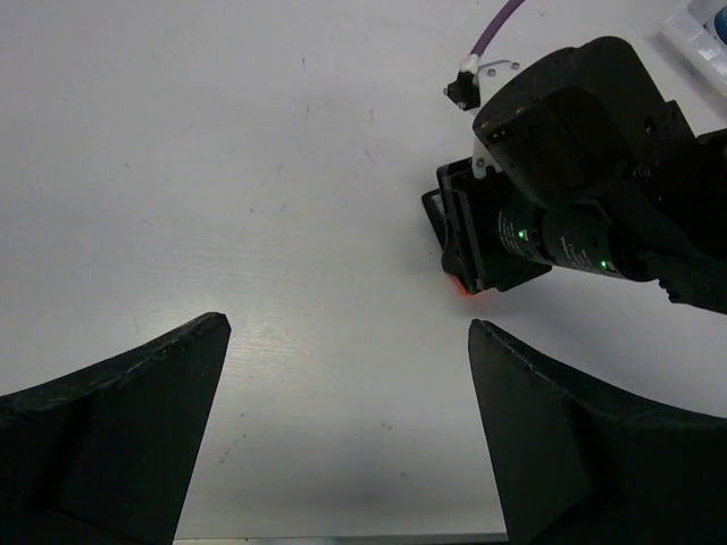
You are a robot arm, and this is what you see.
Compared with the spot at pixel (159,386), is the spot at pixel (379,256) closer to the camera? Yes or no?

no

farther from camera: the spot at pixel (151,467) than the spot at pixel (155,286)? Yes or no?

no

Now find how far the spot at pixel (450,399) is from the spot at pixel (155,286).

26.6 cm

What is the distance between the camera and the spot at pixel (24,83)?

38.9 cm

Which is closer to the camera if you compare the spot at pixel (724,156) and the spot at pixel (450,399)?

the spot at pixel (724,156)

